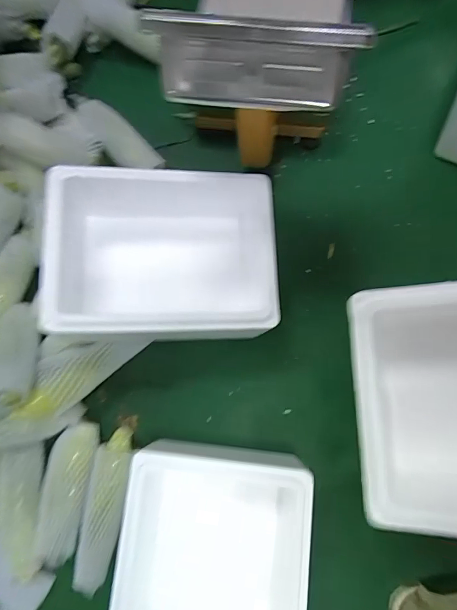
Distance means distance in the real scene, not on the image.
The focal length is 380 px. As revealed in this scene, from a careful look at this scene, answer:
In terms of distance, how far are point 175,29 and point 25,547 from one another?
760 mm

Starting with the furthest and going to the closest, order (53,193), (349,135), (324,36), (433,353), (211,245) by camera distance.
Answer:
(349,135)
(211,245)
(53,193)
(433,353)
(324,36)

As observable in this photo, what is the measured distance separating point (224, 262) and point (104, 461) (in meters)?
0.415

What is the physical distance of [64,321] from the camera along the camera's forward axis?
53.3 cm

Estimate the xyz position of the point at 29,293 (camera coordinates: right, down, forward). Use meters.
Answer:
(-0.398, -0.022, 0.762)

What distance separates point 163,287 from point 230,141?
0.346 m

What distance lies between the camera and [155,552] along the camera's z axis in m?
0.601

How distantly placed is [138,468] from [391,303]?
0.411 meters

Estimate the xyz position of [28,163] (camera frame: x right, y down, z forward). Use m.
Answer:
(-0.388, -0.273, 0.738)

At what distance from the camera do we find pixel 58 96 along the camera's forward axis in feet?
2.519

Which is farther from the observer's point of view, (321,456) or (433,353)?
(321,456)

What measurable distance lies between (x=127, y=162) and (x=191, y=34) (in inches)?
16.22

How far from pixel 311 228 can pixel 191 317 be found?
344mm

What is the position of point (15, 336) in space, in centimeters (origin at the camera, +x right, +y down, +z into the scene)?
(-37.5, 5.5, 67.2)

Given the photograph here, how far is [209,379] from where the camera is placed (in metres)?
0.736

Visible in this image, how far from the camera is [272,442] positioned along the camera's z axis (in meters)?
0.680

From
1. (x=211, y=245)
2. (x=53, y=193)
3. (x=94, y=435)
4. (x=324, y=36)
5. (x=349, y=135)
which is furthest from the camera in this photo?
(x=349, y=135)

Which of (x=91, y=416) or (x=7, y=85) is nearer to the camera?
(x=91, y=416)

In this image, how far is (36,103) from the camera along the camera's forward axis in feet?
2.415

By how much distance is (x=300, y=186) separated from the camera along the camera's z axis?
78.8 cm

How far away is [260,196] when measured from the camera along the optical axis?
659 mm

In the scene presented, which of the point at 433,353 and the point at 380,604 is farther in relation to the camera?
the point at 380,604

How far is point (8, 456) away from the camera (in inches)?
25.07
